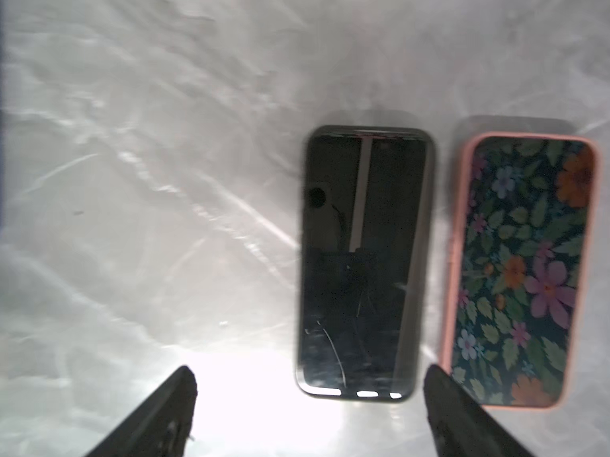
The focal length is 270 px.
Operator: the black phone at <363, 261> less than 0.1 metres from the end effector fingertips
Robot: Yes.
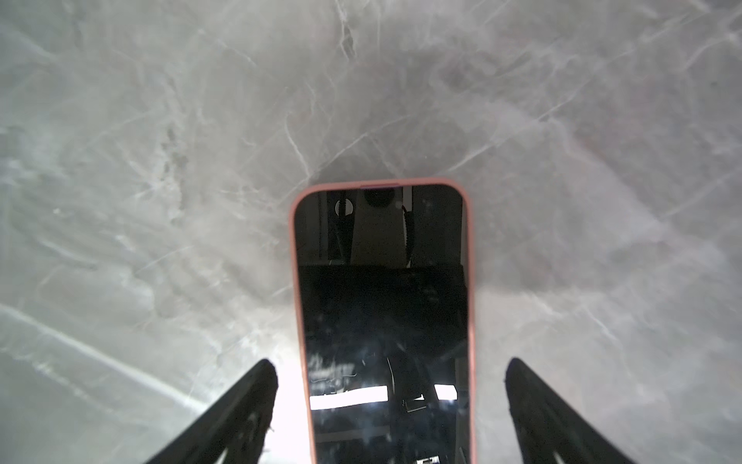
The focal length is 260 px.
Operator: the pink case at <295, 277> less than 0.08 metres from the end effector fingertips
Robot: Yes.
